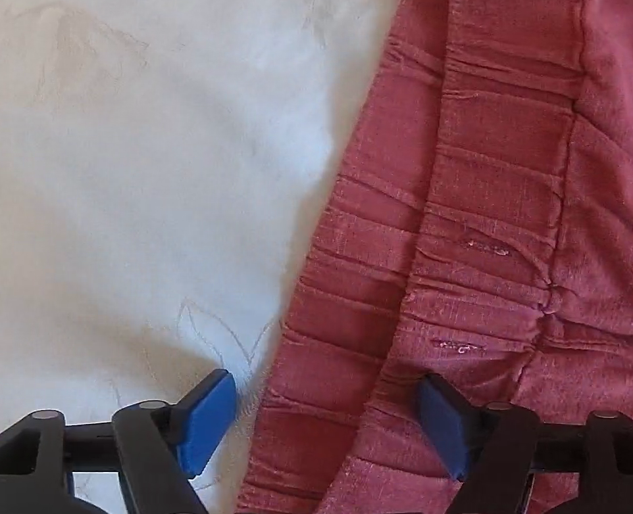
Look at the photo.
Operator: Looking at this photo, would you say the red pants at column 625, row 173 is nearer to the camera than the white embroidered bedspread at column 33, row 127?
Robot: yes
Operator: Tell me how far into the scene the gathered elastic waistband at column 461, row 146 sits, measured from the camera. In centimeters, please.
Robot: 12.3 cm
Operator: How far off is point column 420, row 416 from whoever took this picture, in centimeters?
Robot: 11.7 cm
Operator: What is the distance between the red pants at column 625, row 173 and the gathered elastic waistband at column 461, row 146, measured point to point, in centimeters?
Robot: 4.6 cm
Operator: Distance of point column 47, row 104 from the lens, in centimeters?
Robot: 14.7 cm
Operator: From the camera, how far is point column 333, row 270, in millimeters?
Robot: 135 mm
